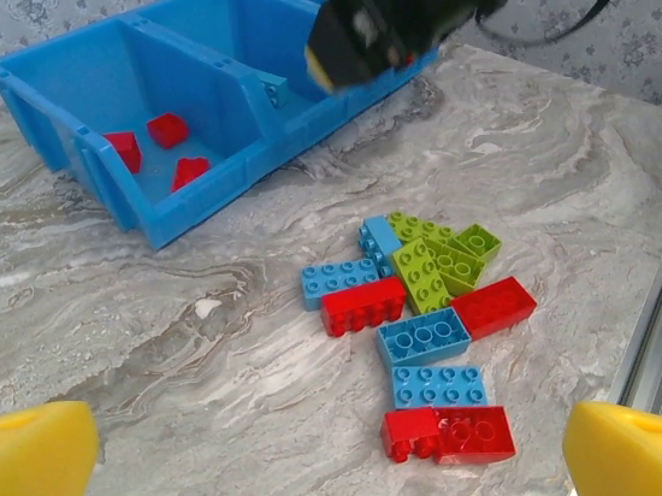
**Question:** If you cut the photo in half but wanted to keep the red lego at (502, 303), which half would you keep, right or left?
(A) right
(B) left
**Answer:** A

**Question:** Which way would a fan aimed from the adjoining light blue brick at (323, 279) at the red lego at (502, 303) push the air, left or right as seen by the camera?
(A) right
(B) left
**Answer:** A

